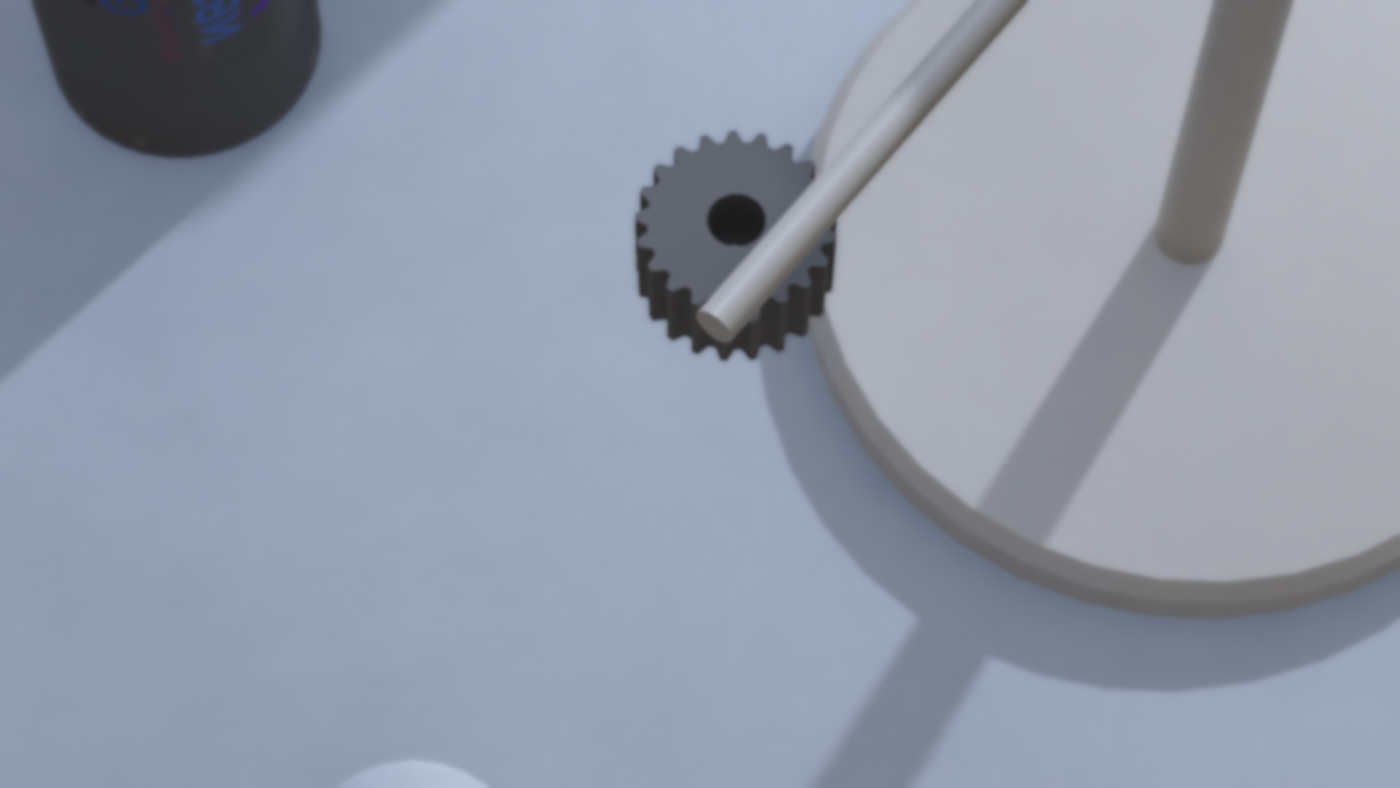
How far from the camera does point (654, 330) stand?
0.708 metres

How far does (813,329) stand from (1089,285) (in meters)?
0.052

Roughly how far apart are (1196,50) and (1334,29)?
0.027 meters

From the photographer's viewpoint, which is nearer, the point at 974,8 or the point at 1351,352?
the point at 974,8

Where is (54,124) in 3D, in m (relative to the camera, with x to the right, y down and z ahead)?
(-0.126, -0.053, 0.725)

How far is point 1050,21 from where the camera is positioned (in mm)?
720

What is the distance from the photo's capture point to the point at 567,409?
2.299 ft

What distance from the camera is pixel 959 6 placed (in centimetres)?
72.1

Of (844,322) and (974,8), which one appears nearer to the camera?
(974,8)

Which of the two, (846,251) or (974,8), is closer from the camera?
(974,8)

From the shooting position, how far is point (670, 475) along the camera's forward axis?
69.5 cm

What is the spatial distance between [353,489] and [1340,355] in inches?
7.29

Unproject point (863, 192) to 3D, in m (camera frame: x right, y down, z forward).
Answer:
(0.031, -0.038, 0.704)

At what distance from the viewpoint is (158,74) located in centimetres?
68.8

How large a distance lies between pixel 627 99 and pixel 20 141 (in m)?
0.118

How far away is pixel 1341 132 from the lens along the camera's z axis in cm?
71.0

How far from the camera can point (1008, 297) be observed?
27.37 inches

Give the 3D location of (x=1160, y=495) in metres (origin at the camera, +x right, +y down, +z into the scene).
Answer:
(0.084, 0.019, 0.679)

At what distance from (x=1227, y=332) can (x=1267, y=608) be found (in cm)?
5.3

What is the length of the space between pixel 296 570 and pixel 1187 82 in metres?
0.194

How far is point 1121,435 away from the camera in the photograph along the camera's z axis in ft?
2.243
